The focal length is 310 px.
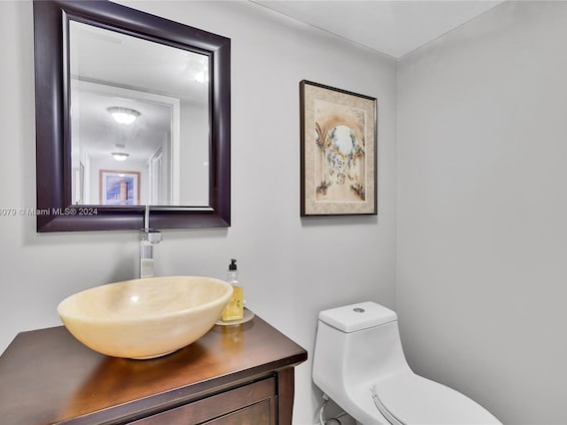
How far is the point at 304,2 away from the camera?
1.36 meters

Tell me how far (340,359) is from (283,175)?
883 mm

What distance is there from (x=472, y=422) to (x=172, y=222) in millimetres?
1330

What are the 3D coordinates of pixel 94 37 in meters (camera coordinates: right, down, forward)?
(-0.64, -0.60, 1.07)

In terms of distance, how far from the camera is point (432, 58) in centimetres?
167

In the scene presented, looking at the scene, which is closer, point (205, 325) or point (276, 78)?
point (205, 325)

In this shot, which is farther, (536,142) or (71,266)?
(536,142)

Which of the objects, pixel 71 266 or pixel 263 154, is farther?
pixel 263 154

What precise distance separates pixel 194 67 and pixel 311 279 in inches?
42.8

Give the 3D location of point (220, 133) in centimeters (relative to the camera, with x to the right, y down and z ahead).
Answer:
(-26, -32, 126)

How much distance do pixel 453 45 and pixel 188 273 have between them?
5.56 ft

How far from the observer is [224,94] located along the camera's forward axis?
1268mm

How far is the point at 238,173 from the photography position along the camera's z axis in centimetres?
133

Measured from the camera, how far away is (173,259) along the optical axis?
1.20 metres

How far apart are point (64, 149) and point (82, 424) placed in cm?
82

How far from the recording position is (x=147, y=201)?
45.1 inches

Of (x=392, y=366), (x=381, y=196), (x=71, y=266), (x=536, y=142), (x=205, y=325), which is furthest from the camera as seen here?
(x=381, y=196)

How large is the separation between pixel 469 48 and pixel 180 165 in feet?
4.85

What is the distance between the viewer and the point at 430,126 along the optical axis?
5.50 ft

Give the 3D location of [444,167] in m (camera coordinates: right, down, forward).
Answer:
(0.85, -0.24, 1.61)

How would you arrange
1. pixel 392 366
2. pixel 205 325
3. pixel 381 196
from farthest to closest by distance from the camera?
pixel 381 196
pixel 392 366
pixel 205 325

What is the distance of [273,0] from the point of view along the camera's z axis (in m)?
1.35

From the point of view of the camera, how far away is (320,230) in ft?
5.19
